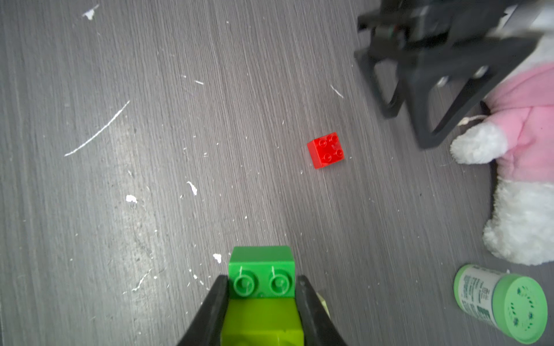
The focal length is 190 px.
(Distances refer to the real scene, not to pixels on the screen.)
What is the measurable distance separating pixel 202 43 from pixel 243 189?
6.62 inches

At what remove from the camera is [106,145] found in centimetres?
20.1

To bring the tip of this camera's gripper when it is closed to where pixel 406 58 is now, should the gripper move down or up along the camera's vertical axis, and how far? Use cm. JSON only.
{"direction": "up", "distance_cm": 12.1}

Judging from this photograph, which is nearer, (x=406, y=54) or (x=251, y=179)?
(x=406, y=54)

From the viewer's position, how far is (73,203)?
0.626 ft

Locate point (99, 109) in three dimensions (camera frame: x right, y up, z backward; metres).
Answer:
(-0.175, 0.063, -0.203)

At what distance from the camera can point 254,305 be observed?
0.085m

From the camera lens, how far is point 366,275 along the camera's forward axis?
0.242 m

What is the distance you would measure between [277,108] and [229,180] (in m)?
0.100

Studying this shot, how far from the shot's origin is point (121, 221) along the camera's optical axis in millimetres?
197

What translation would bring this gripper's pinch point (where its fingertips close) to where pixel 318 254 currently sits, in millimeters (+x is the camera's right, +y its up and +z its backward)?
(61, -38, -137)

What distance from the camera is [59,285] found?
0.182m

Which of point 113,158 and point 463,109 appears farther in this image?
point 113,158

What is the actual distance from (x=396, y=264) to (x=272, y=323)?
0.806ft

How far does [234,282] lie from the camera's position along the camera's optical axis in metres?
0.089

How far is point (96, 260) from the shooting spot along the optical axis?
190mm

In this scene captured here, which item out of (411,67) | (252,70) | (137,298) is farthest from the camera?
(252,70)

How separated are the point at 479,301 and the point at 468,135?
0.197 meters

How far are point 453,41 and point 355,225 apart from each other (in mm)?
186

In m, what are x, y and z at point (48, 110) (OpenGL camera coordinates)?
(-0.220, 0.060, -0.194)

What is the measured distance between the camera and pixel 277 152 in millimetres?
234

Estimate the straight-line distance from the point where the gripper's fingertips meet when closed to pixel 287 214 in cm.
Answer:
13.6

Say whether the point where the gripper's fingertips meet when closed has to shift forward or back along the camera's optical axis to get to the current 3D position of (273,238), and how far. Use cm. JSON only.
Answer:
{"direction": "forward", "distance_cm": 12.8}

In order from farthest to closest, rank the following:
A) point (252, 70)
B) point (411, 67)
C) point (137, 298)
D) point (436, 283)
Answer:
point (436, 283) → point (252, 70) → point (137, 298) → point (411, 67)

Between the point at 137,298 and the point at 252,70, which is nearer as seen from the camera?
the point at 137,298

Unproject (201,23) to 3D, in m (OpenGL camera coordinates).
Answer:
(-0.079, 0.169, -0.232)

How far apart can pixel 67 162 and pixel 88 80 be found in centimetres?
8.2
